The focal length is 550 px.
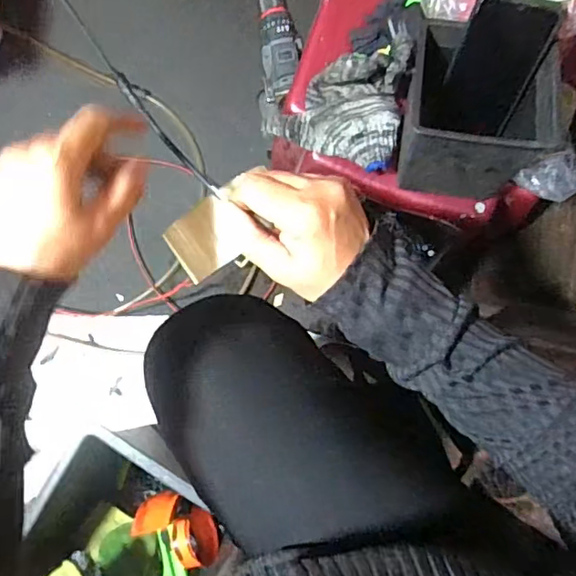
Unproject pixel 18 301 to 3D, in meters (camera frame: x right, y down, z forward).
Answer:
(-0.135, 0.007, 0.266)

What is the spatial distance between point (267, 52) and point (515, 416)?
54.9 centimetres

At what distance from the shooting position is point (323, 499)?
444 millimetres

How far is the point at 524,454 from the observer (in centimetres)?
36.3

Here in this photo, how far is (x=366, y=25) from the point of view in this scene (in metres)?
0.653

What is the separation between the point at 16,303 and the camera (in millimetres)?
265

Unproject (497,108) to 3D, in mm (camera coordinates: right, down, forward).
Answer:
(214, -184, 573)

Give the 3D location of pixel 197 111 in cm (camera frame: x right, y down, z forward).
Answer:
(-18.4, -35.7, 108.6)

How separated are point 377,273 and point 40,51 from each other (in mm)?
951

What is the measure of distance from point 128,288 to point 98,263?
2.51 inches

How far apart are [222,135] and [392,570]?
37.11 inches

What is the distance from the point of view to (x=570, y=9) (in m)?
0.498

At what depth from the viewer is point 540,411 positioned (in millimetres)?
353

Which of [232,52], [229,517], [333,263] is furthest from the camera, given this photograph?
[232,52]

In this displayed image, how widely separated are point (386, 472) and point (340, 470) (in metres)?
0.037

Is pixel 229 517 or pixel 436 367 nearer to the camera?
pixel 436 367

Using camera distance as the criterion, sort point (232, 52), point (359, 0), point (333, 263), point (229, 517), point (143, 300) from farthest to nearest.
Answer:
point (232, 52)
point (143, 300)
point (359, 0)
point (229, 517)
point (333, 263)

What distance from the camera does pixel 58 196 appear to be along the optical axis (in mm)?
275

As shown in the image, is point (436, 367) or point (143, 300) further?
point (143, 300)

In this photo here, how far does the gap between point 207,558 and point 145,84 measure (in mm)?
865

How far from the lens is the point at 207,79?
107.0cm

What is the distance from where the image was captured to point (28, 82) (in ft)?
3.298

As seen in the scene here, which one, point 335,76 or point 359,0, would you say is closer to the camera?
point 335,76
